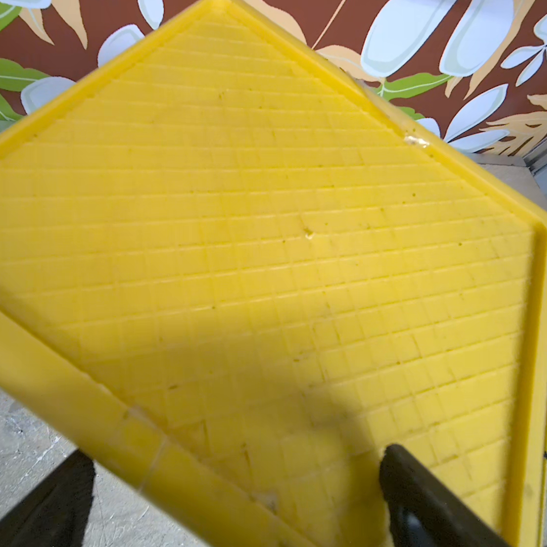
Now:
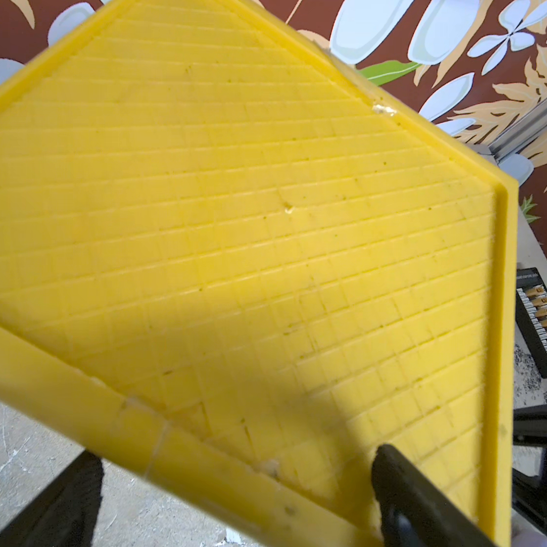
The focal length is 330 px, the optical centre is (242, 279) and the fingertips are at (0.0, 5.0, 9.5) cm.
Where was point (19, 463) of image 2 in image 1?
[60, 450]
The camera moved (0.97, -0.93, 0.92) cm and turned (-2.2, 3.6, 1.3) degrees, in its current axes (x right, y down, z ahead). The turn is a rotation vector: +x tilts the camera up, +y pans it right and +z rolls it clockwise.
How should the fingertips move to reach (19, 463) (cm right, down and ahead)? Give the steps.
In image 1: (60, 450)
Lens distortion: small
Corrected for the turn = (60, 450) rotated by (2.2, -3.6, -1.3) degrees = (40, 445)
Parallax in x = 40 - 19 = 21 px
Pixels from centre = 40 - 242 = -202 px
Depth = (focal length * move right - pixels from centre * move ahead) / parallax = (330 * 0.97 - (-202) * 0.92) / 21 = (320.1 - (-185.84)) / 21 = 505.94 / 21 = 24.1 cm
Right of the camera: about -16.3 cm
Down from the camera: about 12.6 cm
From the fingertips = (right, down, depth) - fingertips = (-16.3, 12.6, 24.1) - (0.0, 5.0, 9.5) = (-16.3, 7.6, 14.6) cm
Is that point where the fingertips would close? no
